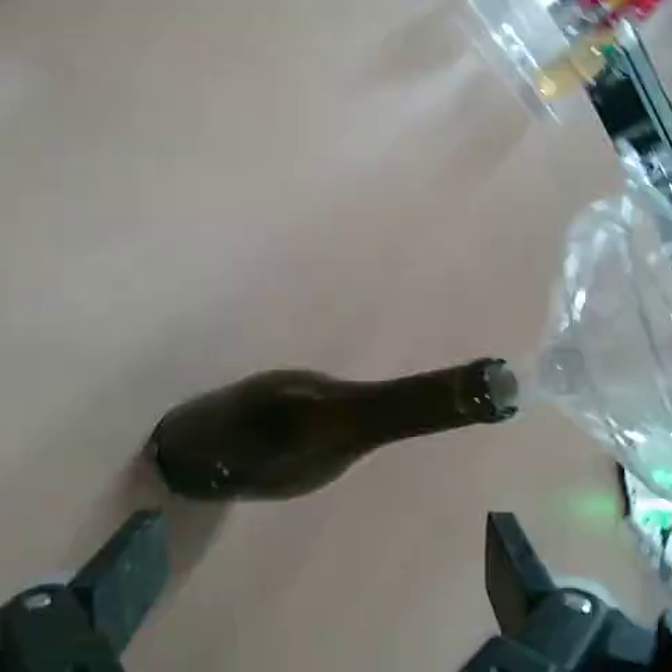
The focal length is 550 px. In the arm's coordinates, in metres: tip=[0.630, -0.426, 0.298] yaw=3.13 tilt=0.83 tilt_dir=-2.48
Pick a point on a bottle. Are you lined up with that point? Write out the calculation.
Bottle: at (287, 431)
Going straight down, the gripper lands at: (72, 529)
Gap right in the picture ≈ 0.072 m
Gap up in the picture ≈ 0.055 m
Picture right, in the arm's axes = (cos(yaw), sin(yaw)) = (cos(3.13), sin(3.13)) = (-1.000, 0.012)
Picture up, in the arm's axes = (-sin(yaw), cos(yaw)) = (-0.012, -1.000)
Move = gap right × picture right + gap up × picture up = 0.072 × (-1.000, 0.012) + 0.055 × (-0.012, -1.000) = (-0.073, -0.054) m
New position = tip + move = (0.630, -0.426) + (-0.073, -0.054) = (0.557, -0.480) m
Length of the move = √((-0.073)² + (-0.054)²) = 0.091 m
Lined up (within 0.02 m)? 0.091 ≥ 0.02, so no
